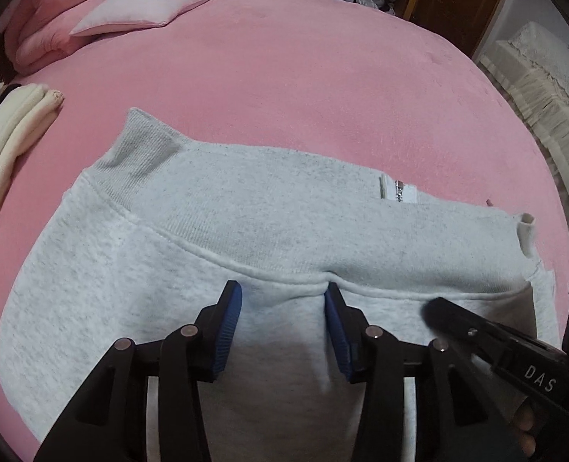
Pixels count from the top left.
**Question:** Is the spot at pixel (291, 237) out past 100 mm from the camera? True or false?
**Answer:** true

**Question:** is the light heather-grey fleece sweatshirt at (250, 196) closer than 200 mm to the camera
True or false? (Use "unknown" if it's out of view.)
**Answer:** true

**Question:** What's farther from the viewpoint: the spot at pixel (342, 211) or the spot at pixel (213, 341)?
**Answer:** the spot at pixel (342, 211)

